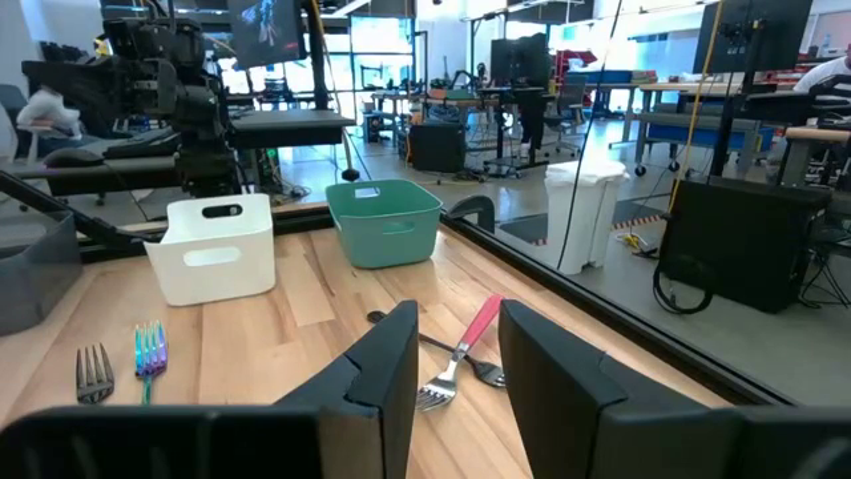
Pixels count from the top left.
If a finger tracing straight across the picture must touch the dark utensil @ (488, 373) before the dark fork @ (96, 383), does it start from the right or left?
right
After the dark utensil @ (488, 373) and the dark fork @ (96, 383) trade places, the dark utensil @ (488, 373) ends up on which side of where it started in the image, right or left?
left
